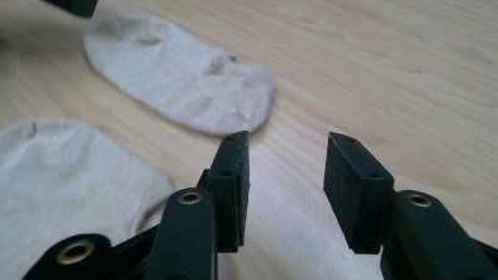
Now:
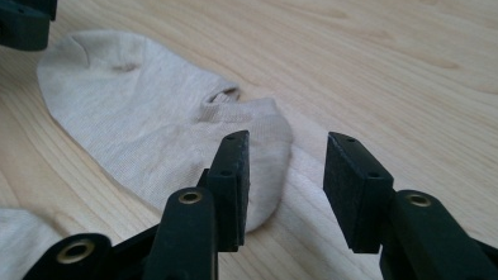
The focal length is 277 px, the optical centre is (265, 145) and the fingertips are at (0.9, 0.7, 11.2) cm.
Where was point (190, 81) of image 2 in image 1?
[201, 51]
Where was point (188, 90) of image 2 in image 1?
[200, 56]
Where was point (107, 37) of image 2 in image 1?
[138, 18]
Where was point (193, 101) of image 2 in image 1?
[204, 63]
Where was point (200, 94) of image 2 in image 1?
[209, 59]
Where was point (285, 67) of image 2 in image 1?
[270, 50]
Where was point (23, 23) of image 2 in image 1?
out of view
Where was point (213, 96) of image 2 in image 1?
[220, 58]
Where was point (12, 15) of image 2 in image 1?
out of view
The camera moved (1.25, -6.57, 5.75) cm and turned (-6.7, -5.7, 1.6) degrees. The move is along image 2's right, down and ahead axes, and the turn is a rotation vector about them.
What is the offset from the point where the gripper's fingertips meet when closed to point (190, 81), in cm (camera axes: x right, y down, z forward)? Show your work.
In image 1: (201, 51)
Lens distortion: small
With the camera's turn undone = (201, 51) rotated by (6.7, 5.7, -1.6) degrees = (224, 17)
Parallax in y = 17 - 81 = -64 px
Pixels from centre = 17 - 145 = -128 px
Depth = (focal length * move down - pixels from centre * move ahead) / parallax = (277 * (-6.57) - (-128) * 5.75) / (-64) = (-1819.89 - (-736)) / (-64) = -1083.89 / (-64) = 16.9 cm
Right of the camera = (x - centre x) * depth / focal length = (190 - 265) * 16.9 / 277 = -4.6 cm
Down from the camera = (y - centre y) * depth / focal length = (81 - 145) * 16.9 / 277 = -3.9 cm
From the fingertips = (right, down, depth) - fingertips = (-4.6, -3.9, 16.9) - (0.9, 0.7, 11.2) = (-5.5, -4.6, 5.7) cm
Between the fingers? no
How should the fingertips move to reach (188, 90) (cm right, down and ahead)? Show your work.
In image 1: (200, 56)
Lens distortion: small
With the camera's turn undone = (200, 56) rotated by (6.7, 5.7, -1.6) degrees = (223, 22)
Parallax in y = 22 - 90 = -68 px
Pixels from centre = 22 - 145 = -123 px
Depth = (focal length * move down - pixels from centre * move ahead) / parallax = (277 * (-6.57) - (-123) * 5.75) / (-68) = (-1819.89 - (-707.25)) / (-68) = -1112.64 / (-68) = 16.4 cm
Right of the camera = (x - centre x) * depth / focal length = (188 - 265) * 16.4 / 277 = -4.6 cm
Down from the camera = (y - centre y) * depth / focal length = (90 - 145) * 16.4 / 277 = -3.3 cm
From the fingertips = (right, down, depth) - fingertips = (-4.6, -3.3, 16.4) - (0.9, 0.7, 11.2) = (-5.5, -4.0, 5.2) cm
Between the fingers? no
